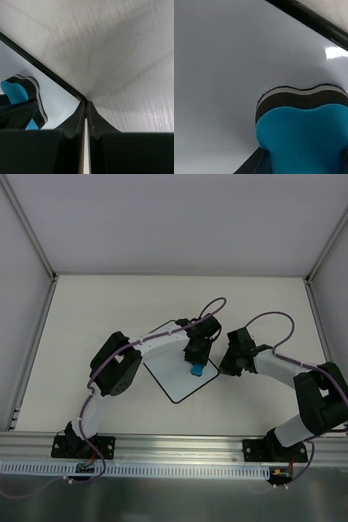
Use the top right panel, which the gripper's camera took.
What's the distance from my viewpoint to the point at [276, 106]? Answer: Approximately 12.7 centimeters.
In three-dimensional space, how far apart are the point at [179, 11] and the eraser located at [306, 159]? Answer: That's roughly 7.4 centimeters.
Range to the eraser located at [306, 159]? Answer: It's about 13.5 centimeters away.
quick q: the point at [194, 69] under 9 centimeters from the cam? Reply YES or NO. Answer: NO
distance from camera to the point at [315, 130]? Answer: 12.9 centimeters, roughly.
Estimate the distance from the camera to the point at [319, 46]. Answer: 13.3 centimeters.
Tell me the distance from the viewpoint to the point at [229, 9]. Answer: About 12.7 centimeters.
Estimate the distance that separates the point at [229, 9] and the point at [276, 106]. Answer: About 3.9 centimeters.
